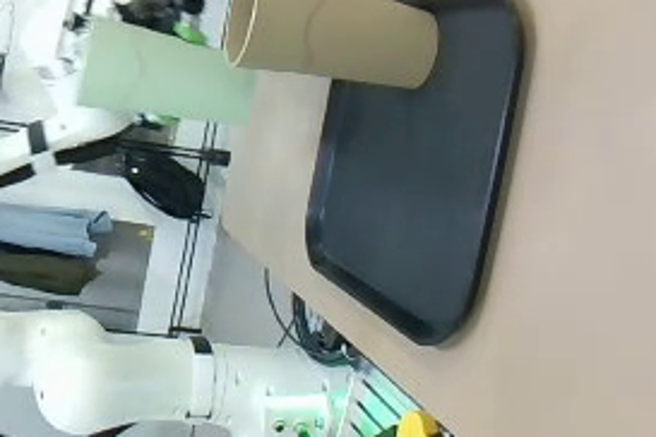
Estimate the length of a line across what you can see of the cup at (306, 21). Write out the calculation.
Actual size ≈ 16.7 cm
Endpoints: (231, 12), (436, 37)
Apparent size = √((436 - 231)² + (37 - 12)²) = 207 px
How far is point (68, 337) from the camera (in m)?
1.04
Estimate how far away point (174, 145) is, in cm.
442.6
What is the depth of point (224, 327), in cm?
431.1
